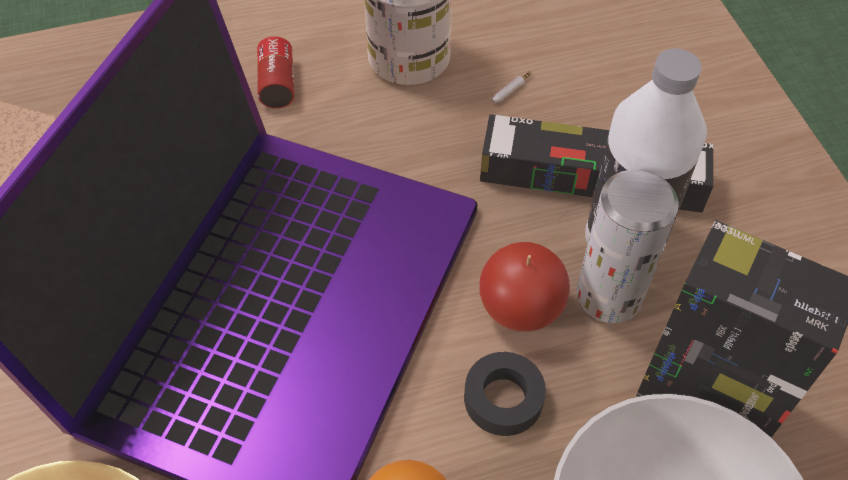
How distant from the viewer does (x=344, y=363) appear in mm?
708

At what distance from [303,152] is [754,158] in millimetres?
399

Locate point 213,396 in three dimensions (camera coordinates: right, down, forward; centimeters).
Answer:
(-15.5, 11.5, 69.3)

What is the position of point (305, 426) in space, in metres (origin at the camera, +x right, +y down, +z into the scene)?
(-0.086, 0.135, 0.679)

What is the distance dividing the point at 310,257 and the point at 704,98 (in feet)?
1.310

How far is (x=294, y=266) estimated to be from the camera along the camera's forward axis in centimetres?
75.6

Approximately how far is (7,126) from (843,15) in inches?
65.92

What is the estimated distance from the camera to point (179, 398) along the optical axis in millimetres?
691

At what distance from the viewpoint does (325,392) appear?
0.694 meters

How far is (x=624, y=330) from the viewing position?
738mm

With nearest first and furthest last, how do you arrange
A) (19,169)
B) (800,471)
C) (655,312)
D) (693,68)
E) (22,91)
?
(19,169), (693,68), (800,471), (655,312), (22,91)

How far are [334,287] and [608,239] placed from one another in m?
0.222

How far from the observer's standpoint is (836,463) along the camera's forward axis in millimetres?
676

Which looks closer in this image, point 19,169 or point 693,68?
point 19,169

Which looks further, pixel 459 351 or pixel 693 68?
pixel 459 351

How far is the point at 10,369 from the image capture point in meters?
0.604

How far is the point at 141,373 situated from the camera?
70.2cm

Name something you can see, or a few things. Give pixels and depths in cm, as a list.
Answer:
- box (750, 328): 57.1 cm
- can (625, 244): 64.9 cm
